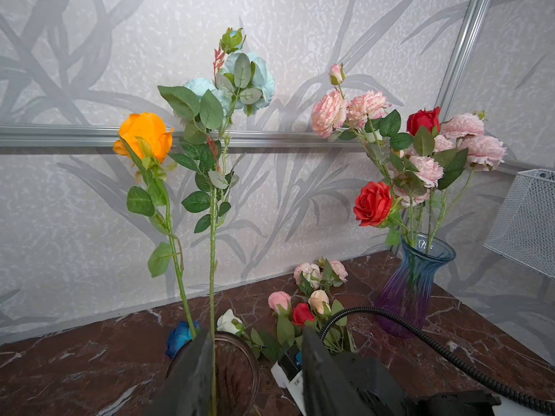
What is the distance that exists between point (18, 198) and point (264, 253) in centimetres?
55.2

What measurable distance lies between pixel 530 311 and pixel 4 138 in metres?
1.161

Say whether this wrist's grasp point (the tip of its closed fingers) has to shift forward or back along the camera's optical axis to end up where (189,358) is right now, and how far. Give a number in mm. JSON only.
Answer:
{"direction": "back", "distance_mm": 21}

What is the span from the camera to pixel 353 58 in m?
0.586

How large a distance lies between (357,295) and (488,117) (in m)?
0.576

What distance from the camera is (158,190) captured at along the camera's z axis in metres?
0.267

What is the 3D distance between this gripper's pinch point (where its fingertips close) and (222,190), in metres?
0.218

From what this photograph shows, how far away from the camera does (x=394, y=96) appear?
69.1 cm

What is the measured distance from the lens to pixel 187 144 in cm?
30.3

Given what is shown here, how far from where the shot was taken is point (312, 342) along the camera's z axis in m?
0.083

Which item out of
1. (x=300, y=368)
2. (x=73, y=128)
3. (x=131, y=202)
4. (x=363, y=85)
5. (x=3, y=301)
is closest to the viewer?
(x=131, y=202)

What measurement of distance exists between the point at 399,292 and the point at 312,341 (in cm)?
56.8

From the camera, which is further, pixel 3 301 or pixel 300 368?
pixel 3 301

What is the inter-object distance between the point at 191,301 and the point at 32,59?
0.534m

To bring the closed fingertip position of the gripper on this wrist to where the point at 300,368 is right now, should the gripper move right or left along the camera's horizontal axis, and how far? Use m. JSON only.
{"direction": "right", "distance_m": 0.041}

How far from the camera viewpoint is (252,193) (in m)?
0.606

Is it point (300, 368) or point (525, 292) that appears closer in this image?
point (300, 368)

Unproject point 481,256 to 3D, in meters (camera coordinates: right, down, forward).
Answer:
(0.581, 0.129, 0.730)

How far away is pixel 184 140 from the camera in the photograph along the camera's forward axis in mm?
312

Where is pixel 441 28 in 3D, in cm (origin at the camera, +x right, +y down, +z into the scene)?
(43.4, -44.9, 66.6)

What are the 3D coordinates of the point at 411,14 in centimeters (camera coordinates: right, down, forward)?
(32.8, -44.9, 60.8)

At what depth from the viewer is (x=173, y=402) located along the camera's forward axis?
57 millimetres

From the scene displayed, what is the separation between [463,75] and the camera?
0.722 m

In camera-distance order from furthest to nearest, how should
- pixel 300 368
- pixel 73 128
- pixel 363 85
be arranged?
pixel 363 85 → pixel 73 128 → pixel 300 368

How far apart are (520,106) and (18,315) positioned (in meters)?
1.245

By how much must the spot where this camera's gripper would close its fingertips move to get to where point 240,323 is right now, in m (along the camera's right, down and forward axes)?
(-0.074, 0.186, 0.413)
